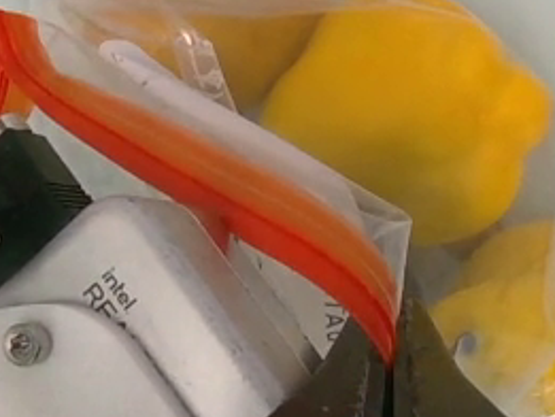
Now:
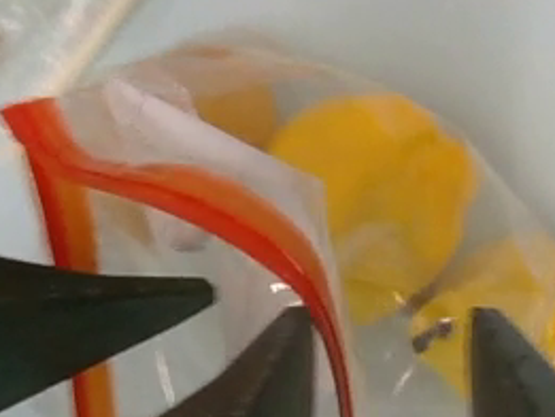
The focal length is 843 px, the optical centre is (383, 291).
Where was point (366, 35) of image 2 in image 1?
out of view
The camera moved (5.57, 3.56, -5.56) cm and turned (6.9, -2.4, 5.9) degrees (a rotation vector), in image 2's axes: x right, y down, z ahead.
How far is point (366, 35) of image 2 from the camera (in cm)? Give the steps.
In image 1: out of view, so can't triangulate
Depth by eye ≈ 39.2 cm
